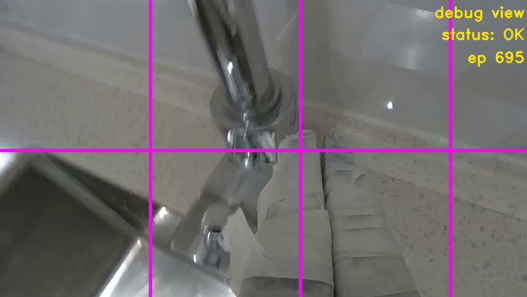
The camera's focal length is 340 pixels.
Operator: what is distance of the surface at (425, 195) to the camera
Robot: 24.0 cm
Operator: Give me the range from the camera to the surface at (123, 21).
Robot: 29.5 cm
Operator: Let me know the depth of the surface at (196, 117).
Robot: 32.3 cm
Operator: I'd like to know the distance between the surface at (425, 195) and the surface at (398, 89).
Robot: 8.5 cm
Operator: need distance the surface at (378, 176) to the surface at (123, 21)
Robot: 24.3 cm
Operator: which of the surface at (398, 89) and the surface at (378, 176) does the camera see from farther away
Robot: The surface at (378, 176)
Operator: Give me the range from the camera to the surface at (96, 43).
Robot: 33.9 cm
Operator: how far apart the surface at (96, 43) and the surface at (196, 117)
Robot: 12.1 cm
